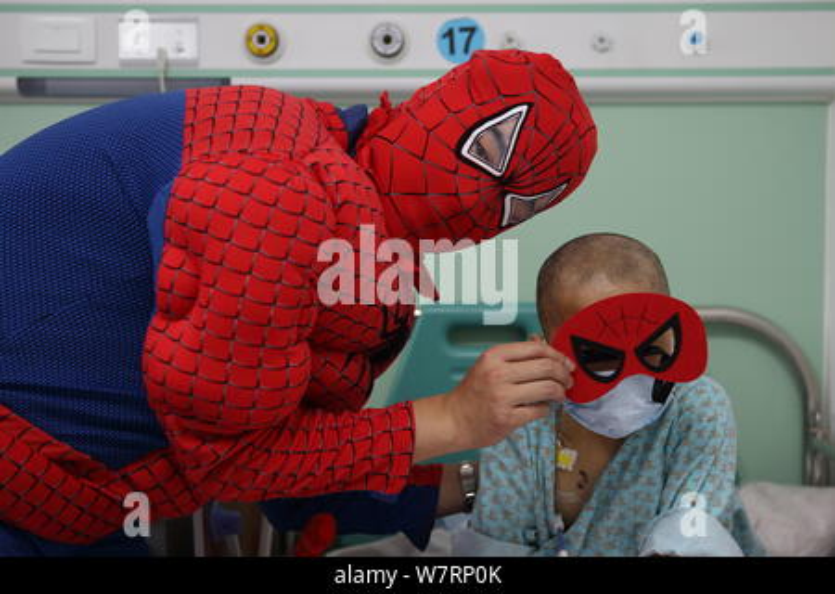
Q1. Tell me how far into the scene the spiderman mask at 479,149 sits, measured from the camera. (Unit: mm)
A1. 1114 mm.

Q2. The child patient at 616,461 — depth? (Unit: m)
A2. 1.445 m.

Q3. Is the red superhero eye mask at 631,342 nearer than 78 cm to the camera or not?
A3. No.

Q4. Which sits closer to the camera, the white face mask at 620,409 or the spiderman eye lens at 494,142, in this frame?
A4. The spiderman eye lens.

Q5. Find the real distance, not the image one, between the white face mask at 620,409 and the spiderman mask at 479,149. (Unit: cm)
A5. 42.3 cm.

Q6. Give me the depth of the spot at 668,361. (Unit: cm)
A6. 122.3 cm.

